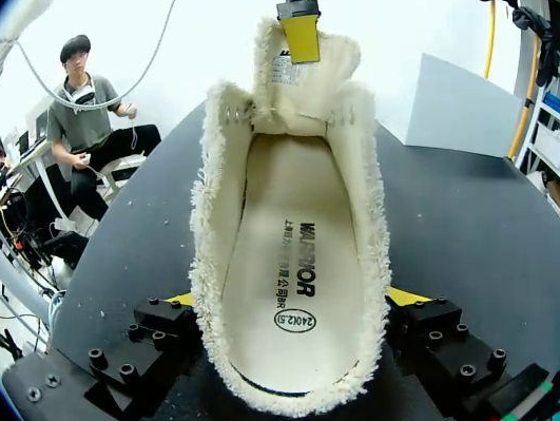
Input: Which has more distance from the camera: pixel (445, 219) or pixel (311, 318)?
[A] pixel (311, 318) [B] pixel (445, 219)
Output: [B] pixel (445, 219)
Input: The cream insole near (291, 266) is how far from the camera?
[A] 104 mm [B] 25 mm [C] 51 mm [D] 12 mm
Output: [A] 104 mm
Input: Check if pixel (374, 55) is closer to camera than pixel (271, 238).
[A] No [B] Yes
Output: [A] No
